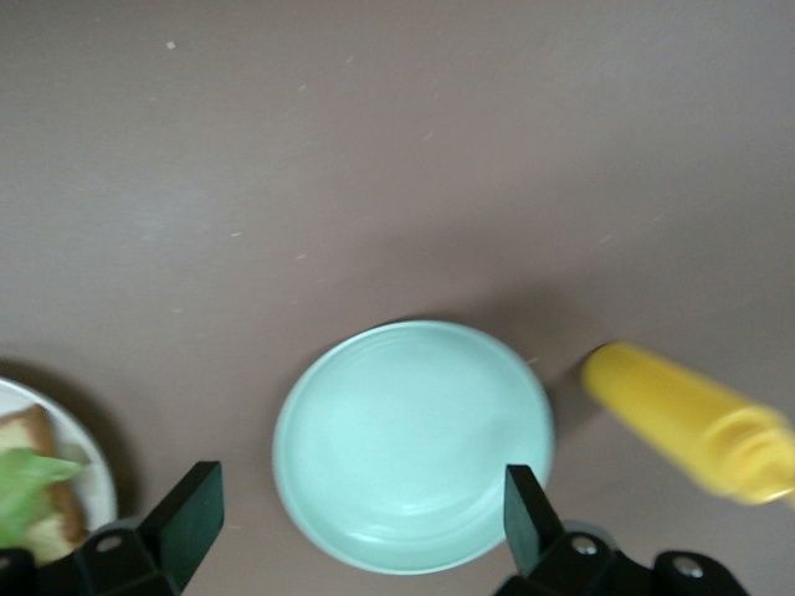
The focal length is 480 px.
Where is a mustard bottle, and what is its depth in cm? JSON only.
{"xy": [733, 443], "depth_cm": 23.0}
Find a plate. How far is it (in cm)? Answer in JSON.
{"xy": [401, 428], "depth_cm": 36.4}
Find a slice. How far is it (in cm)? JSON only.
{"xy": [59, 533], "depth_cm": 34.1}
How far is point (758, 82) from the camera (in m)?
0.344
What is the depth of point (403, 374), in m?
0.355
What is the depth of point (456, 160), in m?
0.336
